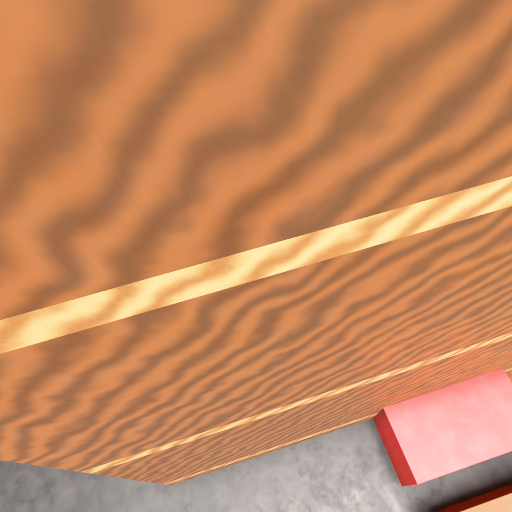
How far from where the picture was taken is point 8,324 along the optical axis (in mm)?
214

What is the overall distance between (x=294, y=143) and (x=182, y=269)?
9.6 cm

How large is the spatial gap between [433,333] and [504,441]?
63.3 cm

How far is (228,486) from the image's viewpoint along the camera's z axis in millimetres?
1017

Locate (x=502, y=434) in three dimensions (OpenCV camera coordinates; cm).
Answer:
(57.7, 41.8, 91.4)

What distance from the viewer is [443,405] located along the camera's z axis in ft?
3.136

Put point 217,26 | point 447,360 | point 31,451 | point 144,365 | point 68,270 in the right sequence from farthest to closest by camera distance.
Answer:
point 447,360 → point 31,451 → point 144,365 → point 68,270 → point 217,26

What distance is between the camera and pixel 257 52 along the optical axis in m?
0.128

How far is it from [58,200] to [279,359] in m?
0.299

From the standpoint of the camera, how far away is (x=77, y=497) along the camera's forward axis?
102.7 centimetres

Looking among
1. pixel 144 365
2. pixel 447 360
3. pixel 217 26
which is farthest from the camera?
pixel 447 360

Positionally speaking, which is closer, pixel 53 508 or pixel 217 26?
pixel 217 26

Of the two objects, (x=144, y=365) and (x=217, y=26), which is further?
(x=144, y=365)

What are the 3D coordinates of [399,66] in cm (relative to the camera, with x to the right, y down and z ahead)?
(5.4, -7.2, 14.8)

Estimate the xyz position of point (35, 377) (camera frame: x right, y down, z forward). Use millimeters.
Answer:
(-156, 86, 276)

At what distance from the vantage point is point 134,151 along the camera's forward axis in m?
0.145

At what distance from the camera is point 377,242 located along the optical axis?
0.257 metres

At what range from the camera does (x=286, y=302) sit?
293 millimetres

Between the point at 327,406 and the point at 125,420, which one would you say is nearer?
the point at 125,420

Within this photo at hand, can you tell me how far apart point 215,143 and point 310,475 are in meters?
1.073

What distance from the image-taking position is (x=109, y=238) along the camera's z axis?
18.0 centimetres

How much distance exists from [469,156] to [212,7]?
15.9 centimetres

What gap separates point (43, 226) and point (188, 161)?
0.067 meters
